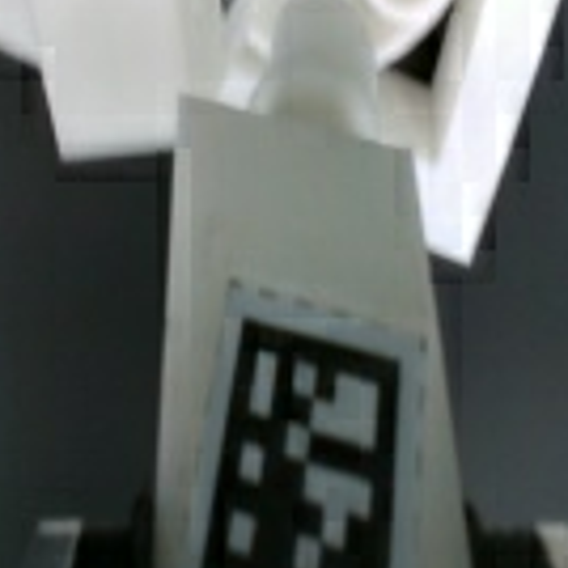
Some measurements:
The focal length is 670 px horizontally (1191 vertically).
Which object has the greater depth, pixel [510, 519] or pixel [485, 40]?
pixel [510, 519]
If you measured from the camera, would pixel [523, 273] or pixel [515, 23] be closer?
pixel [515, 23]
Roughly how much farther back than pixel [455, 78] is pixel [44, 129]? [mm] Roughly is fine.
53
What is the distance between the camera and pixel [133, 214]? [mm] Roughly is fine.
284
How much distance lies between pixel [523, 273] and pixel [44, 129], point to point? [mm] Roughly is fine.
198
